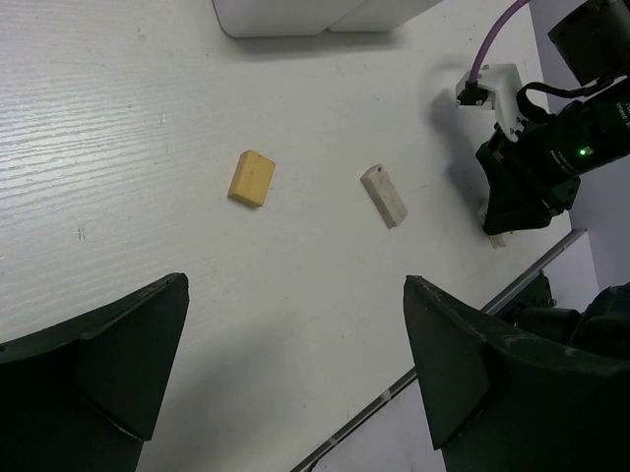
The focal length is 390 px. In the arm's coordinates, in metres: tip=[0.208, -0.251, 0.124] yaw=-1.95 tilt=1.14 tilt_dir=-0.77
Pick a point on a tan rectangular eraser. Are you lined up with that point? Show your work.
Tan rectangular eraser: at (251, 178)
Spot straight below the gripper: (184, 282)
Offset right in the picture ≈ 0.037 m
Offset up in the picture ≈ 0.067 m
Picture right, in the arm's axes = (cos(yaw), sin(yaw)) = (cos(-1.95), sin(-1.95)) = (-0.370, -0.929)
Picture up, in the arm's axes = (-sin(yaw), cos(yaw)) = (0.929, -0.370)
Move = offset right * picture right + offset up * picture up = 0.037 * (-0.370, -0.929) + 0.067 * (0.929, -0.370) = (0.049, -0.059) m
Goal = tip + move = (0.208, -0.251) + (0.049, -0.059) = (0.257, -0.310) m
Distance to move = sqrt(0.049^2 + (-0.059)^2) = 0.077 m
Lined up (within 0.02 m)? 0.077 >= 0.02, so no
